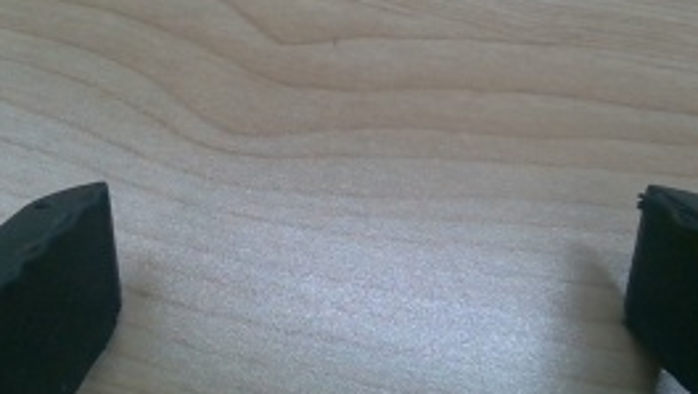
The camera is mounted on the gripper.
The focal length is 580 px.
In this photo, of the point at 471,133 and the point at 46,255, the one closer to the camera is the point at 46,255.
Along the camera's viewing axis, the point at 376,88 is 0.122 m out.
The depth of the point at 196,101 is 0.119 m.
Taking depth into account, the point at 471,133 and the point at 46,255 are 0.083 m apart.
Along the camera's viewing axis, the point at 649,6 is 0.135 m out.
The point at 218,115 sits 0.118 m from the camera.
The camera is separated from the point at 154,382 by 0.096 m.
